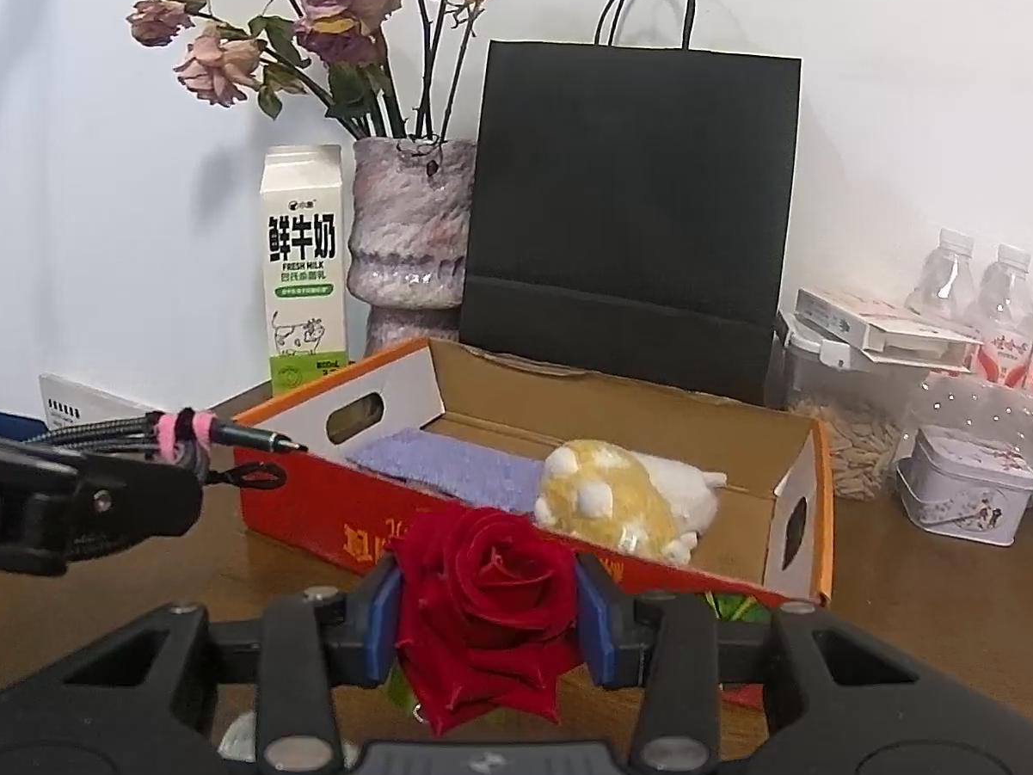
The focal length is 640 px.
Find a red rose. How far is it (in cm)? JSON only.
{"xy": [489, 597], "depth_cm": 12.5}
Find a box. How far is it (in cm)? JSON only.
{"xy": [304, 185], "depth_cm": 50.4}
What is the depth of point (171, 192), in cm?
76.6
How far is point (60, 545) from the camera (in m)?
0.089
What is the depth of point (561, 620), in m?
0.124
